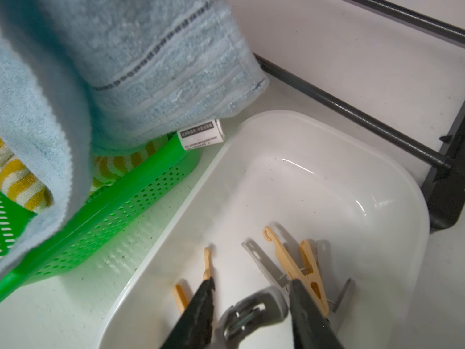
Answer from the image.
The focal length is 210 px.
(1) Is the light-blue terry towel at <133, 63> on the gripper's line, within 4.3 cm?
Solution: no
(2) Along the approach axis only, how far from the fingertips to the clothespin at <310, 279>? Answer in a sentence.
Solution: Depth-wise, along the approach, the clothespin at <310, 279> lies in front of the fingers by 5.5 cm.
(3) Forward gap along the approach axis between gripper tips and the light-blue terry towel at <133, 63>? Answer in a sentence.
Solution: The light-blue terry towel at <133, 63> lies ahead of the gripper tips, along the gripper axis, by 4.7 cm.
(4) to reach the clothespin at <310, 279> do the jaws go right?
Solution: yes
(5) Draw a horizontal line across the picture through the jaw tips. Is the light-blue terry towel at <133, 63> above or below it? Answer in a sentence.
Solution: In the picture, the light-blue terry towel at <133, 63> is above the jaw tips.
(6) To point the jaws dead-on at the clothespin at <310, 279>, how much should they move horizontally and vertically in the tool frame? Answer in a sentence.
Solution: It's 4.9 cm right and 6.5 cm down in the gripper's frame.
